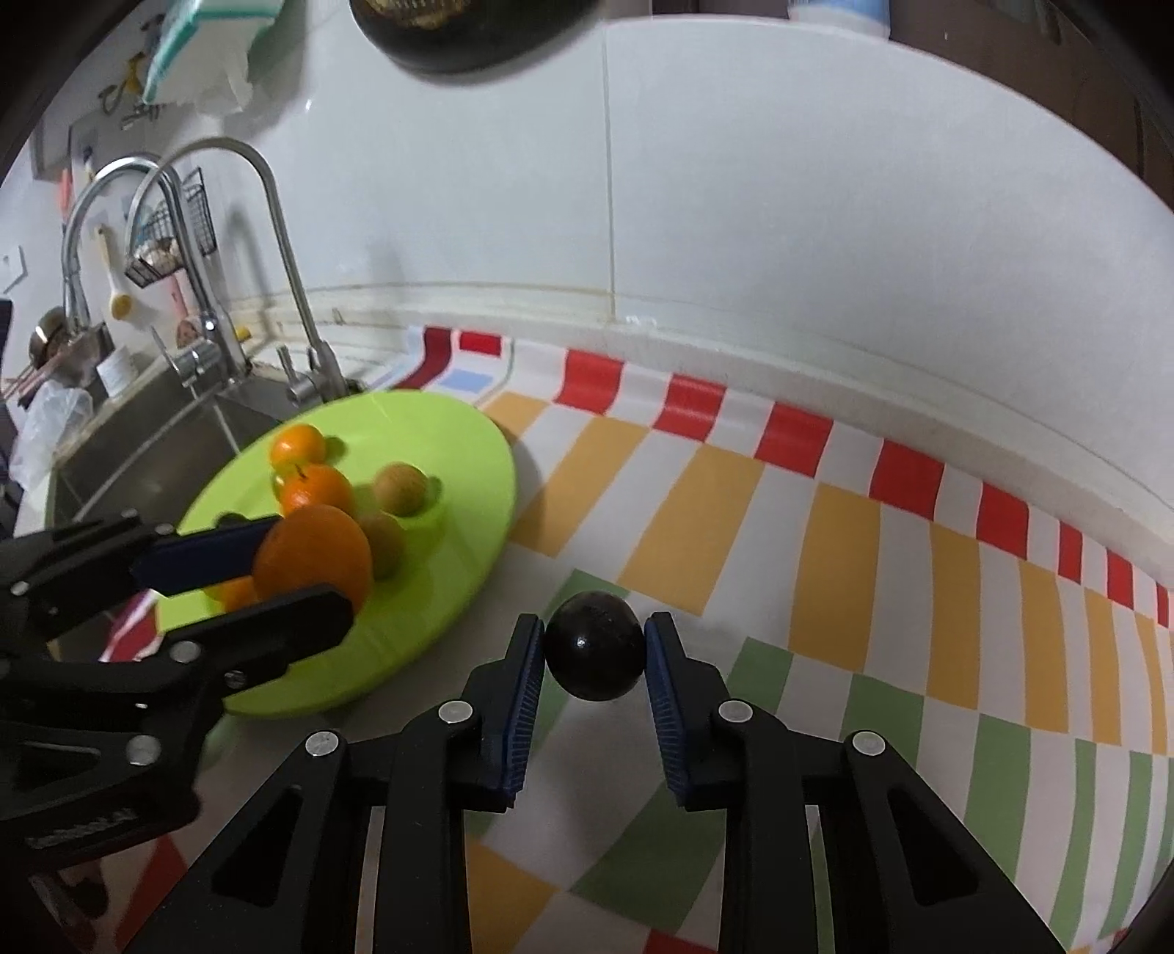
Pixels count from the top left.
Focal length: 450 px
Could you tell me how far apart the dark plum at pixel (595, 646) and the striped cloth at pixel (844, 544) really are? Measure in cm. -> 15.2 cm
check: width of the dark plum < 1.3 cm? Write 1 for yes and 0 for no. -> 0
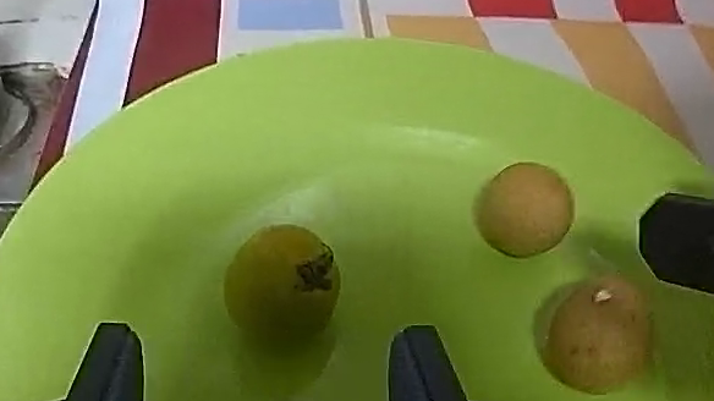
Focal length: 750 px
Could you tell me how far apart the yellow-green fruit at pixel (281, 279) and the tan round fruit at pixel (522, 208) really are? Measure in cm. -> 7.0 cm
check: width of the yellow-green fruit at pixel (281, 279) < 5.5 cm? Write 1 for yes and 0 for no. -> 1
